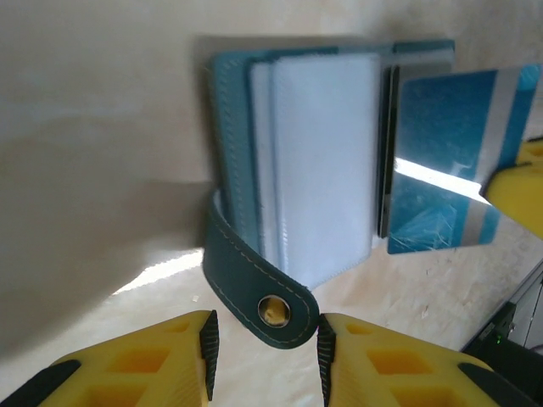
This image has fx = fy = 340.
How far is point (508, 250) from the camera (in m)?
0.400
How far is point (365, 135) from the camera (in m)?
0.139
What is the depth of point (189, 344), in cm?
7.0
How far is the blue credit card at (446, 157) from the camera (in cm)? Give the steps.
Real span ~ 5.2 cm
Edges: (395, 153), (508, 163)
Apparent span = sqrt((508 - 395)**2 + (163 - 153)**2) = 113 px
Distance = focal length * real span / apparent span = 340 * 5.2 / 113 = 15.6 cm
